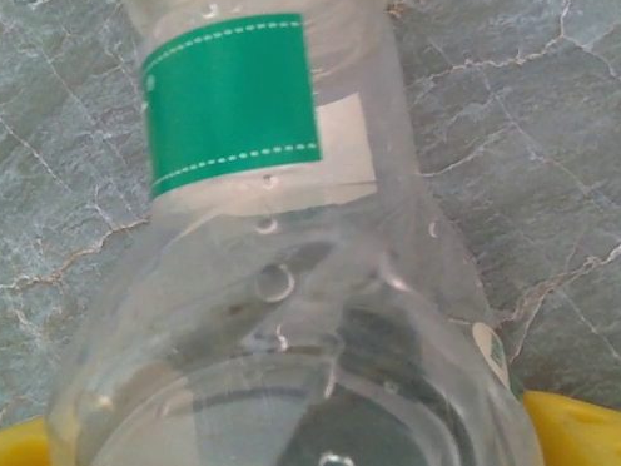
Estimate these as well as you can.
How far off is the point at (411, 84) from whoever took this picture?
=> 4.0in
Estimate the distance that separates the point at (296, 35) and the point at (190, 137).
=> 0.9in
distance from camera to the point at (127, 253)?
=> 4.5in
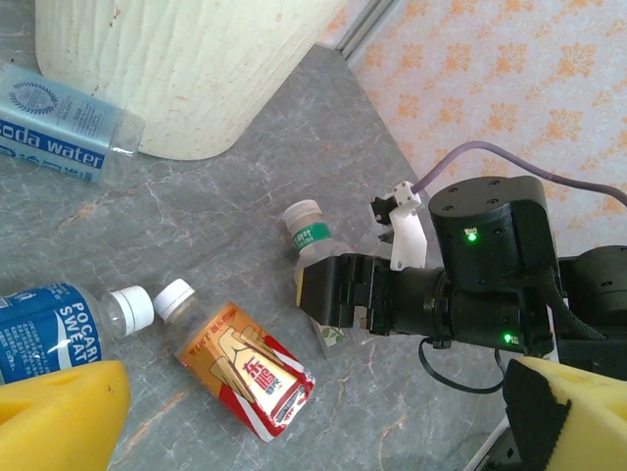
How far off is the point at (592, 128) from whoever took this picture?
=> 22.5in
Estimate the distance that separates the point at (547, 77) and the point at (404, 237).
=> 18.6in
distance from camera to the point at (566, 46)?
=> 22.9in
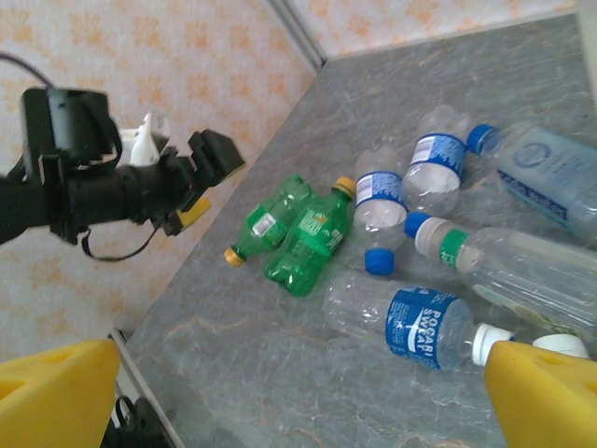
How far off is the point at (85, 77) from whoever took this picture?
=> 23.0in
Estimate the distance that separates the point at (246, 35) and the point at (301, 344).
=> 24.8in
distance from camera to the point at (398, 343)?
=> 11.7in
